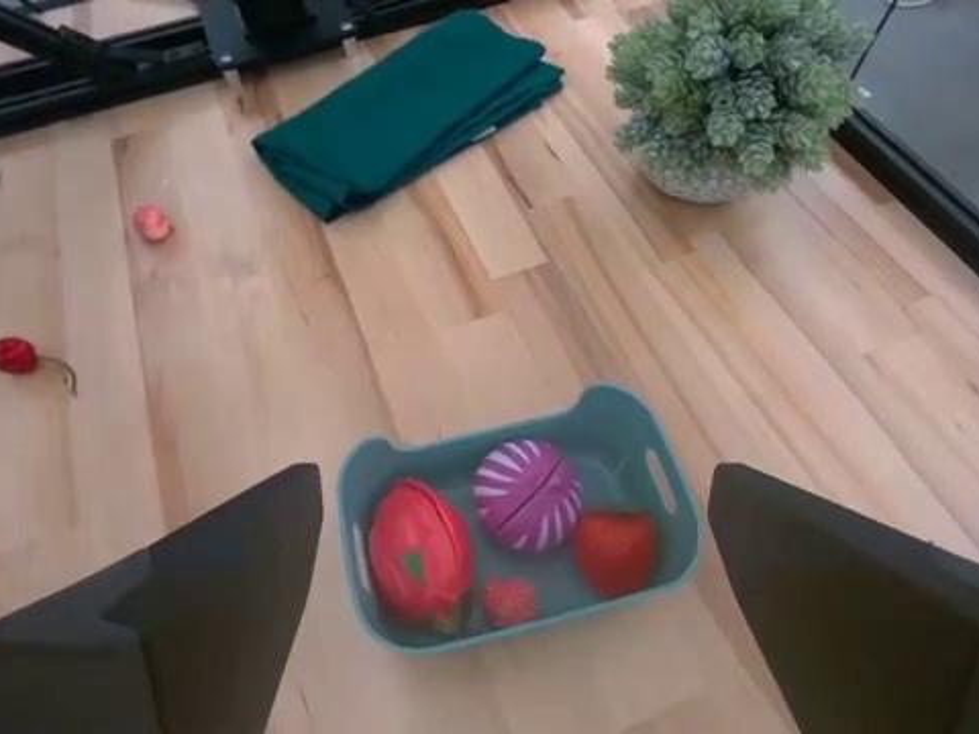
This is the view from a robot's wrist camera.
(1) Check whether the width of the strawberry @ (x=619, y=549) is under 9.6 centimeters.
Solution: Yep
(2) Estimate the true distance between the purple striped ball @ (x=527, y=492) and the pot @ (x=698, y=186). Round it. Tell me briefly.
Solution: About 25 centimeters.
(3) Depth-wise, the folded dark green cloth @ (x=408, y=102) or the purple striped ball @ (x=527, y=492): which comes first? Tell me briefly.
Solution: the purple striped ball
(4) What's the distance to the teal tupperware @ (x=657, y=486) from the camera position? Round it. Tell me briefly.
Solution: Close to 32 centimeters.
